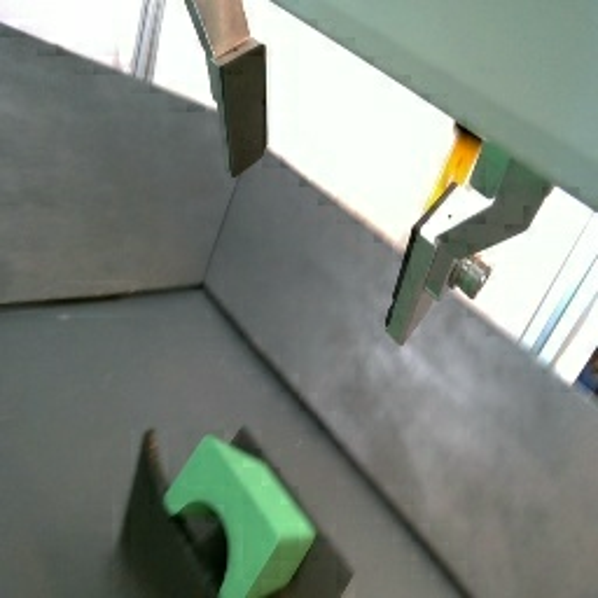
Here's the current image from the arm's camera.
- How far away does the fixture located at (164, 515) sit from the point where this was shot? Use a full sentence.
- In this image, the depth of the fixture located at (164, 515) is roughly 20.4 cm.
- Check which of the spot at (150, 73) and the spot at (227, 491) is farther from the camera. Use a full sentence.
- As for the spot at (150, 73) and the spot at (227, 491), the farther away is the spot at (150, 73).
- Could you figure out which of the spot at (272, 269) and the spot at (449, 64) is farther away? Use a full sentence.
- Depth comparison of the spot at (272, 269) and the spot at (449, 64): the farther is the spot at (272, 269).
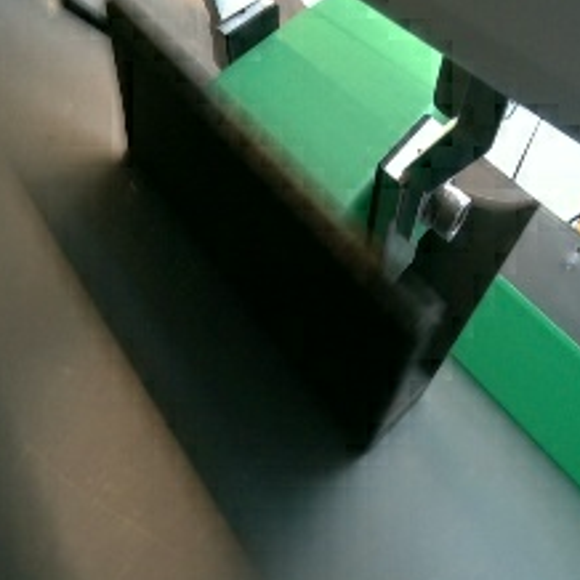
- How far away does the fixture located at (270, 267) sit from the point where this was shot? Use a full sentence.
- In this image, the depth of the fixture located at (270, 267) is roughly 10.9 cm.
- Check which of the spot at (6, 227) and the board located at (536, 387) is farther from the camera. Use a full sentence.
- As for the spot at (6, 227) and the board located at (536, 387), the farther away is the board located at (536, 387).
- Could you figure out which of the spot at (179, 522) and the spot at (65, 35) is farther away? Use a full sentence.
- Depth comparison of the spot at (179, 522) and the spot at (65, 35): the farther is the spot at (65, 35).
